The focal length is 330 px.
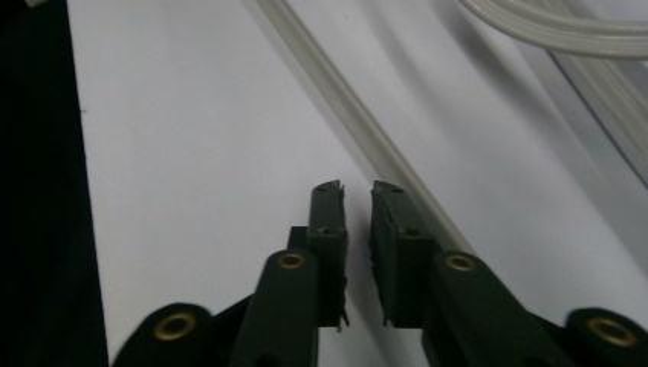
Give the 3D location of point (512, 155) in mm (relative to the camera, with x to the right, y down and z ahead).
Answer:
(58, -9, 101)

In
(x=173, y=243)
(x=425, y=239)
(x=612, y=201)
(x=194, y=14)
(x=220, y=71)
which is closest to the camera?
(x=425, y=239)

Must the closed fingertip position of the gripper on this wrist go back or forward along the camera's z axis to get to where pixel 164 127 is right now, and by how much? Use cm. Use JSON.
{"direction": "forward", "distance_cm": 2.4}

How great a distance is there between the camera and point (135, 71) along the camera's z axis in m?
0.158

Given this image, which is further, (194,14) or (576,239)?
(194,14)

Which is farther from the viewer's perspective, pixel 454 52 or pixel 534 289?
pixel 454 52

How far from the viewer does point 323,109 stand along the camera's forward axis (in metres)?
0.126

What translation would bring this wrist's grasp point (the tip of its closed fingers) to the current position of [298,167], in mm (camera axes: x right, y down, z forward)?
(-17, -14, 3)

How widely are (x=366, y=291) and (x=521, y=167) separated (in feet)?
0.196

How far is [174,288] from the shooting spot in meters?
0.107

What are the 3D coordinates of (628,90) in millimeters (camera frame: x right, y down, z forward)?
(91, -28, 98)

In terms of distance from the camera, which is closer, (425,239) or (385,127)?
(425,239)

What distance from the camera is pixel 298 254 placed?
72 mm

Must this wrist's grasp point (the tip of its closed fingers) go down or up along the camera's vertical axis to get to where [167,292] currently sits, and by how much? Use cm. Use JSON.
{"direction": "down", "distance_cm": 2.7}

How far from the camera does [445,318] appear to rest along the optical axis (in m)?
0.060

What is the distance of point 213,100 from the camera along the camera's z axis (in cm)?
13.8

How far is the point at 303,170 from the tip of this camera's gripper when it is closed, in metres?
0.020

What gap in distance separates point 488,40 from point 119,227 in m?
0.153

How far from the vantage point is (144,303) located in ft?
0.346

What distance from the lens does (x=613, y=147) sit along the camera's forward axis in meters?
0.097

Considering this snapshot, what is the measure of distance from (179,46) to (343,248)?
0.455 ft

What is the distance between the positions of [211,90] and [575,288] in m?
0.143

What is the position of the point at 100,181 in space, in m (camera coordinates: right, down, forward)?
(-0.087, -0.001, 0.130)

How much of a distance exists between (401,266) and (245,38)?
12.9cm

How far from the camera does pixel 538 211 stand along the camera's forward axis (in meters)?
0.094

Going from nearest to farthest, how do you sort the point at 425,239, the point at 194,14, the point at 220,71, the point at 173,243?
the point at 425,239
the point at 173,243
the point at 220,71
the point at 194,14

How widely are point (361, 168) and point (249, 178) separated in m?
0.040
